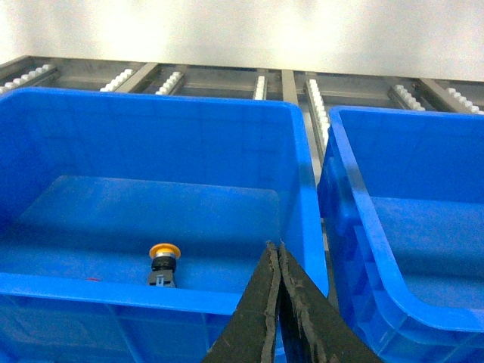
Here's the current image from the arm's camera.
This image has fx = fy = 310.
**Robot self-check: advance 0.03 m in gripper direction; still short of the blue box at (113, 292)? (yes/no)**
yes

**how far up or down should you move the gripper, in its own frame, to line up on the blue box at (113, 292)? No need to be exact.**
0.08 m down

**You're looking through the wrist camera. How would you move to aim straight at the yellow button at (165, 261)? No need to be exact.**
0.12 m to the left, then 0.20 m down

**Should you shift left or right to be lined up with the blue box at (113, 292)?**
left

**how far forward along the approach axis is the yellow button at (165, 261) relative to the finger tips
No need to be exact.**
0.20 m

